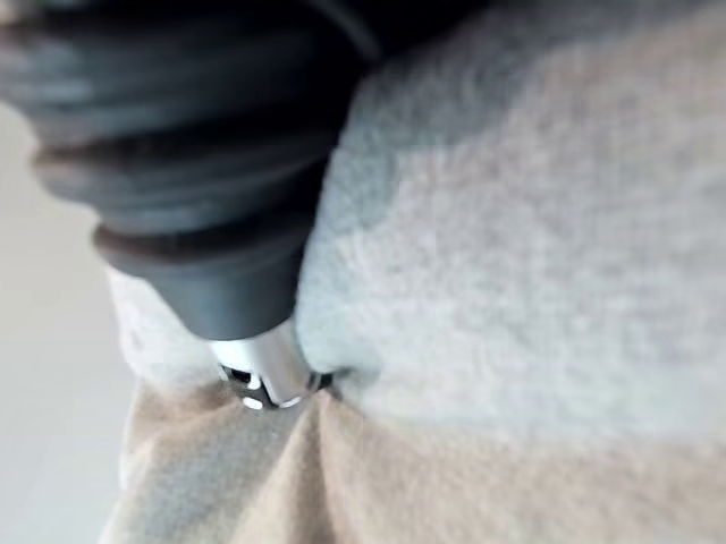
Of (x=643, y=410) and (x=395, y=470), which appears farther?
(x=395, y=470)

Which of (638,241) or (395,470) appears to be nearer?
(638,241)

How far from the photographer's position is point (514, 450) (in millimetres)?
65

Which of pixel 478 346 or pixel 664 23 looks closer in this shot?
pixel 664 23

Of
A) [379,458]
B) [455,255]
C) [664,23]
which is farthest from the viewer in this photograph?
[379,458]

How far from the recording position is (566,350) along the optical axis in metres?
0.054

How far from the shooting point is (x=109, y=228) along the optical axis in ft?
0.200

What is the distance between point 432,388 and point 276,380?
0.040m

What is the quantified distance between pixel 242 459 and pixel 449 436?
0.056 metres

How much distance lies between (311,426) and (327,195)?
6.3 cm

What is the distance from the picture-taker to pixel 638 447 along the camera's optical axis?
0.052m

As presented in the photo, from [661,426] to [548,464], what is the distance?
19mm

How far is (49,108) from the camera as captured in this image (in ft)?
0.154

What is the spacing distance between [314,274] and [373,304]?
1.4cm

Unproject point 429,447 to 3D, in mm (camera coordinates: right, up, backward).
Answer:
(17, -35, -74)

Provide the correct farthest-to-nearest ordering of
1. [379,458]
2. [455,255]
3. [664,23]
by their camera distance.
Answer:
[379,458]
[455,255]
[664,23]

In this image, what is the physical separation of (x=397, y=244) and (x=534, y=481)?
4.9 cm

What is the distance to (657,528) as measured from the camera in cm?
4.8

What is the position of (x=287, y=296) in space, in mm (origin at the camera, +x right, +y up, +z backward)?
(-14, -2, -74)

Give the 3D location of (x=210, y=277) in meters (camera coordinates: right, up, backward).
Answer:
(-0.026, 0.002, -0.063)

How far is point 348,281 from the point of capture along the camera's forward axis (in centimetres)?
6.8

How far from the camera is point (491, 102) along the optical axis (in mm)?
48

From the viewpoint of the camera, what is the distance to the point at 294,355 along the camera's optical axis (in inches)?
3.35
